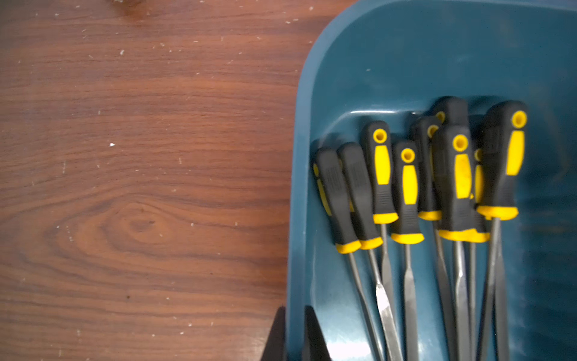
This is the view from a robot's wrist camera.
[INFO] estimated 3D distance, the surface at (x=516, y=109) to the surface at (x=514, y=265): 9.1 centimetres
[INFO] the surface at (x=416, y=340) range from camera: 12.6 centimetres
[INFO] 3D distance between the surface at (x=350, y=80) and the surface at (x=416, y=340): 15.3 centimetres
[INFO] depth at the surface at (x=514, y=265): 12.9 centimetres
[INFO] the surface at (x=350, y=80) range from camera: 11.6 centimetres
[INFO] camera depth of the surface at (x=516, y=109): 10.7 centimetres
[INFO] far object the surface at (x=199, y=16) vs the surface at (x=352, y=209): the surface at (x=199, y=16)
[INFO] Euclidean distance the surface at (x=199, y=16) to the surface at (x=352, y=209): 18.4 centimetres
